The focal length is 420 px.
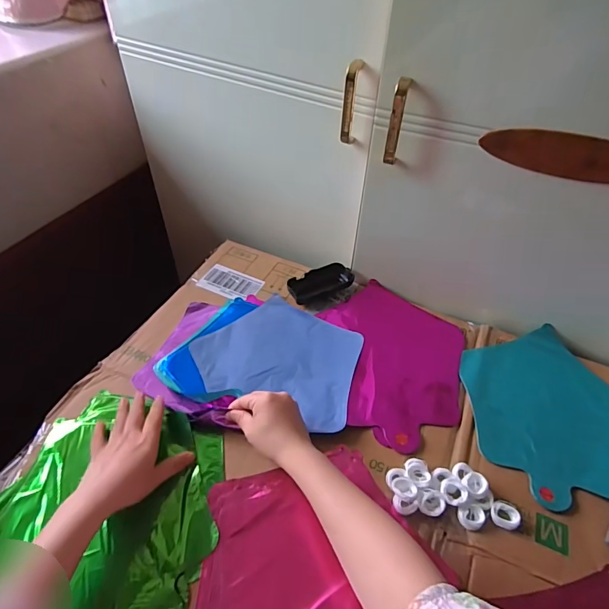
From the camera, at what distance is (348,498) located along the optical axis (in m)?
0.385

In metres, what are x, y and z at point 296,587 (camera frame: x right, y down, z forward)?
(-0.009, 0.284, 0.420)

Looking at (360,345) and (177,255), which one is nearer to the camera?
(360,345)

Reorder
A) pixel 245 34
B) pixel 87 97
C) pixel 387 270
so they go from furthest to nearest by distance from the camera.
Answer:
pixel 245 34
pixel 87 97
pixel 387 270

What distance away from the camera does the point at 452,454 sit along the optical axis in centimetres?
52.4

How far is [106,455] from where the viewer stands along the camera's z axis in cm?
45.3

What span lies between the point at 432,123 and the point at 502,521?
0.468 metres

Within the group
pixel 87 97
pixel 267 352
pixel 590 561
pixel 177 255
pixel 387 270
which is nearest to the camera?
pixel 590 561

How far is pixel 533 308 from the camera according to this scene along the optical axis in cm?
74.9

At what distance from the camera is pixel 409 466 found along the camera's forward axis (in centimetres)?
49.4

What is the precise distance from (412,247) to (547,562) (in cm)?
45.6

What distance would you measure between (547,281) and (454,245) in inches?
7.53

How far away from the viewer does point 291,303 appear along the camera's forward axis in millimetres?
686

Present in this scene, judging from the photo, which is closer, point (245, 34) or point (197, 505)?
point (197, 505)

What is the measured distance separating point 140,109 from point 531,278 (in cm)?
78.3

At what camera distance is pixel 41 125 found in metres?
0.815

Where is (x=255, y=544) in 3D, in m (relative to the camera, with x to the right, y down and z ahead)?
(-0.053, 0.255, 0.444)

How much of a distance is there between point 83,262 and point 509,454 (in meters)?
0.942

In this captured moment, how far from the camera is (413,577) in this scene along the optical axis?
1.056ft

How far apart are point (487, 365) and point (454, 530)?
0.246 meters

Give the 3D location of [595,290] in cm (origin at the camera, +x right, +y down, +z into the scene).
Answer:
(47.2, -2.2, 67.8)

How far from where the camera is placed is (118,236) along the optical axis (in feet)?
3.392

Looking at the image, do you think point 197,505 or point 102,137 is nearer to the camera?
point 197,505
